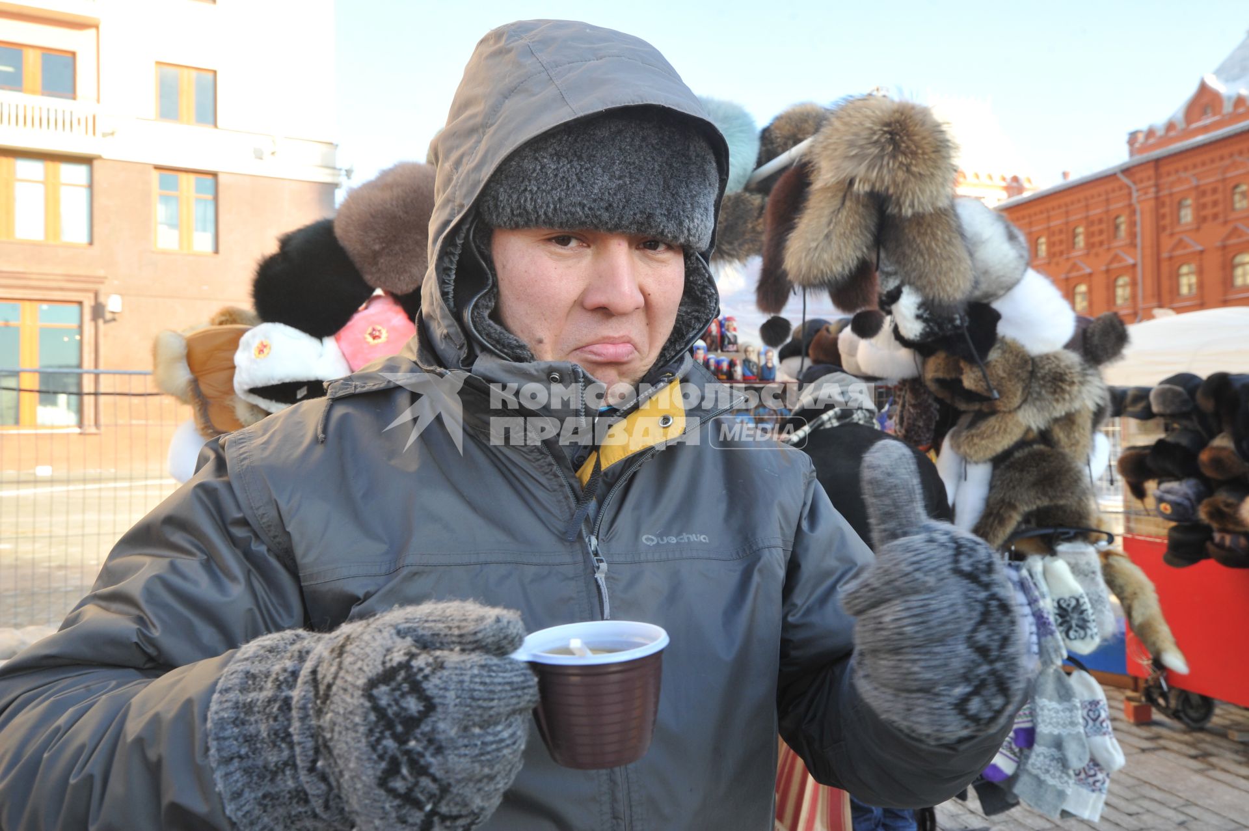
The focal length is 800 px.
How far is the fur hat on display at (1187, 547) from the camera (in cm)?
478.5
